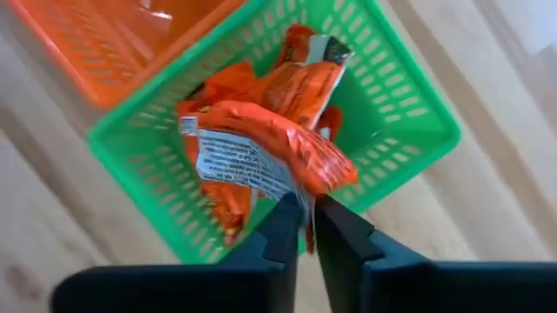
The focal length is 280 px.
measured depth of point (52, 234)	20.6 cm
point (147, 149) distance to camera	16.8 cm
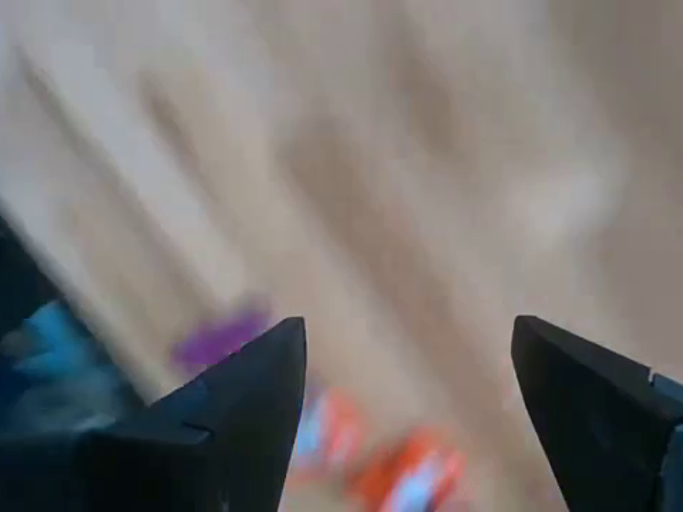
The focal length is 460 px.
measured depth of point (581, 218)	19.4 cm
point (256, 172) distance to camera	24.0 cm
